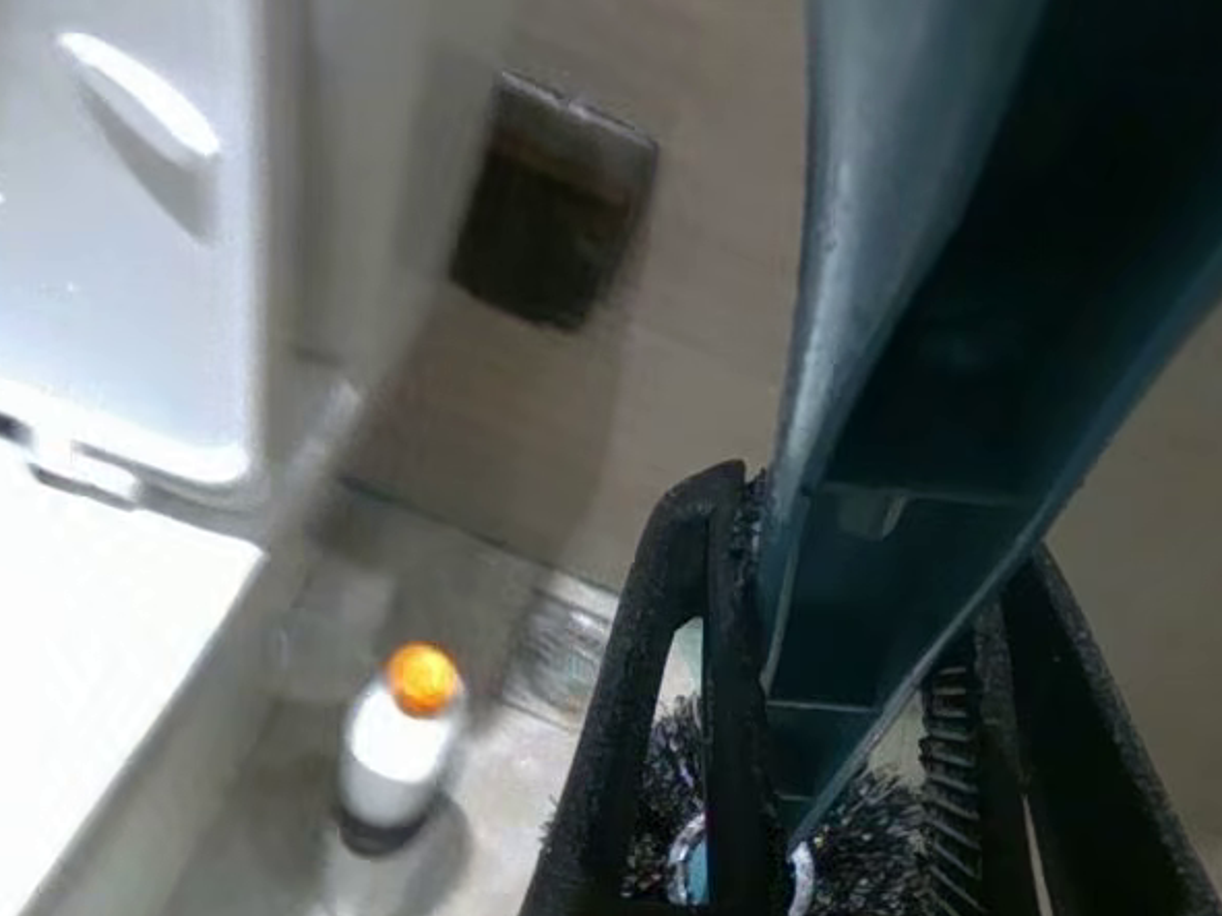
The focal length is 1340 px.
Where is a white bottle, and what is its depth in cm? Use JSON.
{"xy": [402, 726], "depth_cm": 68.6}
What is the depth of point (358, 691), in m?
0.96
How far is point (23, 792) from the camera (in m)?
0.46
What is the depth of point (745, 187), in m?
0.73
